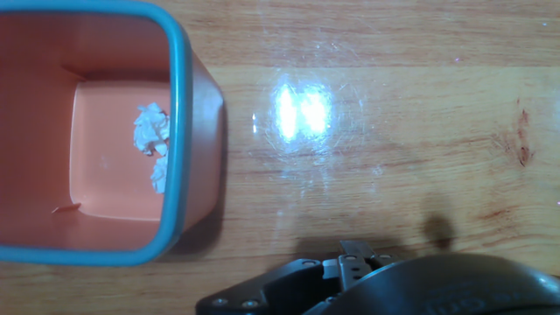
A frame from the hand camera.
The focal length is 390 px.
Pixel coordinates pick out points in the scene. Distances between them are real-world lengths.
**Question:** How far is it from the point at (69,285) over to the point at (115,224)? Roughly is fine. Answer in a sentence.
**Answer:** The distance is about 8cm.

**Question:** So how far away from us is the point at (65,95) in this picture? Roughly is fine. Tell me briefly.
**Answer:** Close to 37cm.

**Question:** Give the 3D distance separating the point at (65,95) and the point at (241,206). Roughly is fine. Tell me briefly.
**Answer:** About 19cm apart.

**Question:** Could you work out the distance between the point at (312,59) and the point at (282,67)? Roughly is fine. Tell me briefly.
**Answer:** Roughly 3cm.

